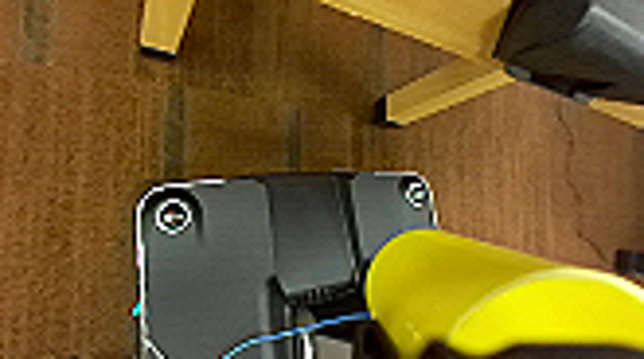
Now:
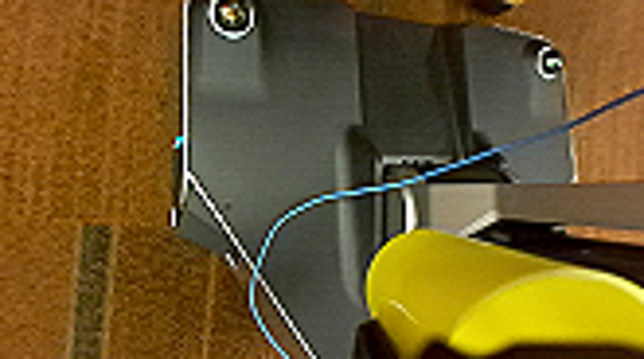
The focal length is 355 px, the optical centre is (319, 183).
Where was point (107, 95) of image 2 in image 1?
[72, 246]
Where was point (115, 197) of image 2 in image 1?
[82, 329]
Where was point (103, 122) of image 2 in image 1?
[70, 268]
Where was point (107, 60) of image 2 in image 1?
[72, 217]
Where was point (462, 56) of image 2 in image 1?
[351, 202]
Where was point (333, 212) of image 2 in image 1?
[257, 353]
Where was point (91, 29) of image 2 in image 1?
[57, 193]
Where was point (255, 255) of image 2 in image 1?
out of view
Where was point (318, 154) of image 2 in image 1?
[244, 305]
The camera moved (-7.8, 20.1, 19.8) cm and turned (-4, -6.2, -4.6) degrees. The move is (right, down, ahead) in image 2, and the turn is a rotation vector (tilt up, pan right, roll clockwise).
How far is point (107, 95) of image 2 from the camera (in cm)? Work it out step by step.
Match in image 1: (72, 246)
Lens distortion: small
Without the rotation = (72, 246) rotated by (4, 6.2, 4.6) degrees = (124, 200)
Parallax in y = 200 - 95 = 105 px
Pixels from centre = 200 - 183 = 17 px
Depth = (focal length * move down - pixels from centre * move ahead) / parallax = (355 * 20.1 - 17 * 19.8) / 105 = (7135.5 - 336.6) / 105 = 6798.9 / 105 = 64.8 cm
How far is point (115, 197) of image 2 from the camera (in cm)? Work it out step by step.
Match in image 1: (82, 329)
Lens distortion: small
Without the rotation = (82, 329) rotated by (4, 6.2, 4.6) degrees = (130, 277)
Parallax in y = 277 - 197 = 80 px
Pixels from centre = 277 - 183 = 94 px
Depth = (focal length * move down - pixels from centre * move ahead) / parallax = (355 * 20.1 - 94 * 19.8) / 80 = (7135.5 - 1861.2) / 80 = 5274.3 / 80 = 65.9 cm
